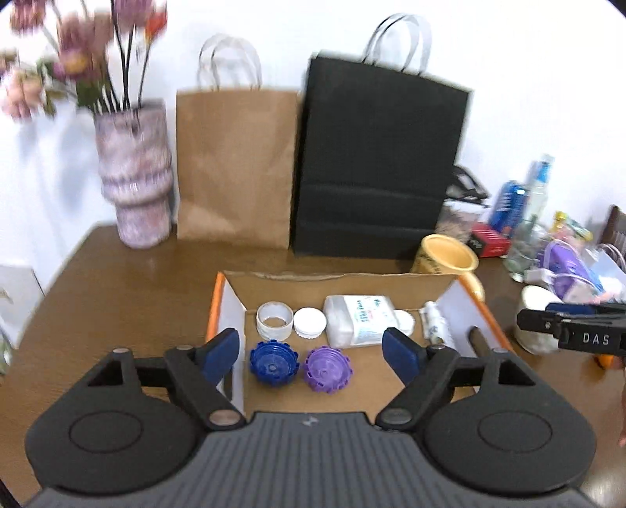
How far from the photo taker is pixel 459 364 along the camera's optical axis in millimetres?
87

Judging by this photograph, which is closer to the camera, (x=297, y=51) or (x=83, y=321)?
(x=83, y=321)

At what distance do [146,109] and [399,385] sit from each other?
0.52m

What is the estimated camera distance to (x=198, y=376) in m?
0.08

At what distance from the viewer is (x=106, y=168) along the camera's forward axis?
0.36m

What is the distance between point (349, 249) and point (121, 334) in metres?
0.39

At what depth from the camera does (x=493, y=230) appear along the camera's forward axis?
62.2cm

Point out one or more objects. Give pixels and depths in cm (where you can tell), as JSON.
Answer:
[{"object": "small white spray bottle", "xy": [433, 324], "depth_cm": 37.0}, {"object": "white ring", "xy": [274, 321]}, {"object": "brown bag", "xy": [234, 164], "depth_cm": 44.7}, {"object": "open cardboard box", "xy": [344, 276], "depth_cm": 36.3}, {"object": "flower vase", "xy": [135, 176], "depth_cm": 38.0}, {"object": "white flat bottle", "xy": [358, 325], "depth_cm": 33.0}]

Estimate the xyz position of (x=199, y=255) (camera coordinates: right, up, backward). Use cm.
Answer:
(-18.9, 0.8, -47.0)

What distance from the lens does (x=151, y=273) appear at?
418 millimetres

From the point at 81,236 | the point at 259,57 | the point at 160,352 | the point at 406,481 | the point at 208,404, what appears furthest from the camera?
the point at 81,236

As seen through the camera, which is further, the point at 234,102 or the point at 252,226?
the point at 252,226

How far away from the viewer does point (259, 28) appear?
1.201ft

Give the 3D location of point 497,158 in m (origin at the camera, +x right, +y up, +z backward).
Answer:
(0.431, 0.237, -0.547)

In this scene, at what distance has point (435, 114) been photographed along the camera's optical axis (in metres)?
0.38

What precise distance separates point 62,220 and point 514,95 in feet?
3.58

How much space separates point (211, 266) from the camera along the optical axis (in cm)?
45.0

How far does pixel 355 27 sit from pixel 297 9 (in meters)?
0.10
